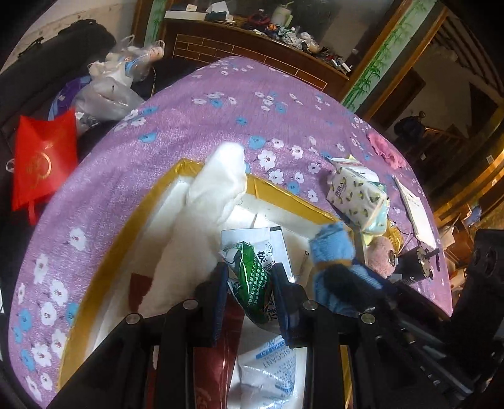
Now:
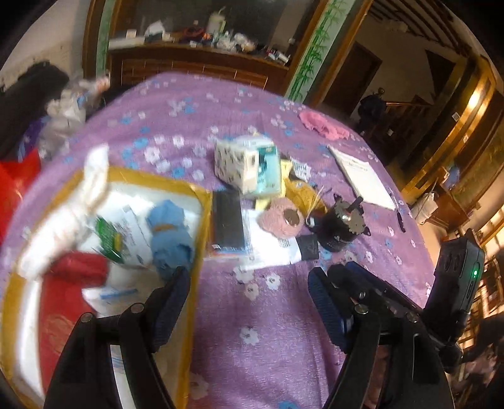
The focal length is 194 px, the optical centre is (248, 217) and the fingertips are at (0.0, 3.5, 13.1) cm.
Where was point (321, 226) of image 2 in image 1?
[402, 266]
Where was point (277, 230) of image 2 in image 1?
[382, 269]
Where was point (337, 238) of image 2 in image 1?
[412, 279]
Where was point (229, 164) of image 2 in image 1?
[357, 198]
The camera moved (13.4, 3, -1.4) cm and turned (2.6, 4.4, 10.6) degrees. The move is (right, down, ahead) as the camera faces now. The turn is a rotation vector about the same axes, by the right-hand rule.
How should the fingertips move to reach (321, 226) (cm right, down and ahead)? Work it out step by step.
In image 1: (402, 266)
Lens distortion: too large to triangulate
Estimated depth ≈ 25.8 cm
Right of the camera ≈ 10.2 cm
Down from the camera ≈ 1.4 cm
From the fingertips = (right, down, depth) − fingertips = (10.2, 1.4, 25.8) − (0.0, 3.5, 13.1) = (10.2, -2.1, 12.7) cm
If I closed now, would that point be between the fingertips? no
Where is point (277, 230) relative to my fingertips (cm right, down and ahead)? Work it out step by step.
In image 1: (382, 269)
Lens distortion: too large to triangulate
Estimated depth ≈ 22.5 cm
Right of the camera = (x − centre x) × depth / focal length = (277 − 248) × 22.5 / 194 = 3.4 cm
Down from the camera = (y − centre y) × depth / focal length = (230 − 217) × 22.5 / 194 = 1.5 cm
From the fingertips = (right, down, depth) − fingertips = (3.4, 1.5, 22.5) − (0.0, 3.5, 13.1) = (3.4, -2.0, 9.4) cm
If I closed now, would that point be between the fingertips? no
